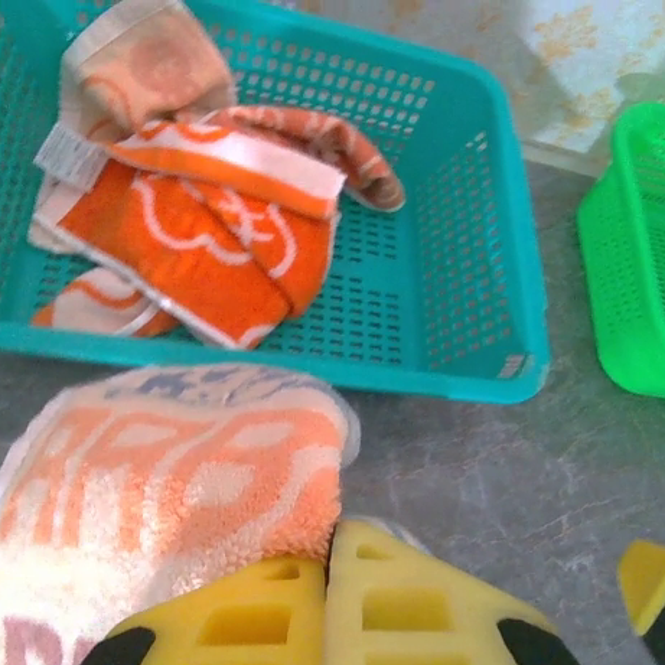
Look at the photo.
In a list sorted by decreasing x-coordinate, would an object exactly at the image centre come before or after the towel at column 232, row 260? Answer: Before
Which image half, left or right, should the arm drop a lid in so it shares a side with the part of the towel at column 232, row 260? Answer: Left
